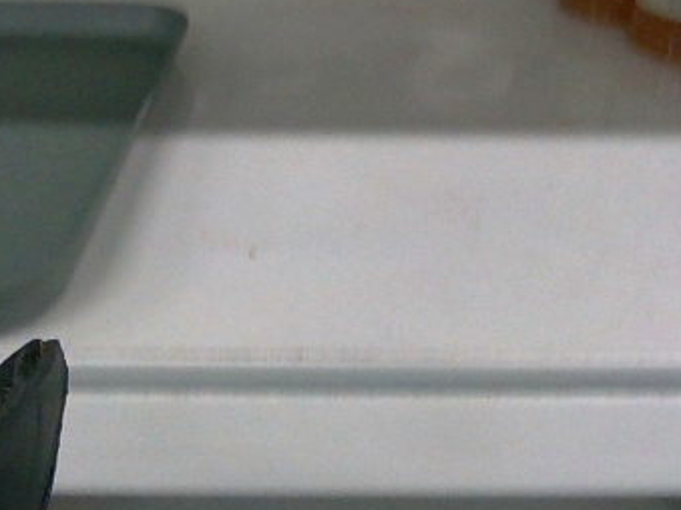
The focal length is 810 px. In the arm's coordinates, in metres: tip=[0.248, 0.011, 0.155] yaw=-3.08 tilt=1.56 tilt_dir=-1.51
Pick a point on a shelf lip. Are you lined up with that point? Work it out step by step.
Shelf lip: pixel (380, 438)
Going straight down, the gripper lands: below the image
Gap right in the image ≈ 0.006 m
Gap up in the image ≈ 0.074 m
Image right, in the arm's axes = (cos(yaw), sin(yaw)) = (cos(-3.08), sin(-3.08)) = (-0.998, -0.062)
Image up, in the arm's axes = (-sin(yaw), cos(yaw)) = (0.062, -0.998)
Move = gap right × image right + gap up × image up = 0.006 × (-0.998, -0.062) + 0.074 × (0.062, -0.998) = (-0.001, -0.074) m
Target = tip + move = (0.248, 0.011) + (-0.001, -0.074) = (0.247, -0.063) m
Length of the move = √((-0.001)² + (-0.074)²) = 0.074 m
Lined up (within 0.02 m)? 0.074 ≥ 0.02, so no
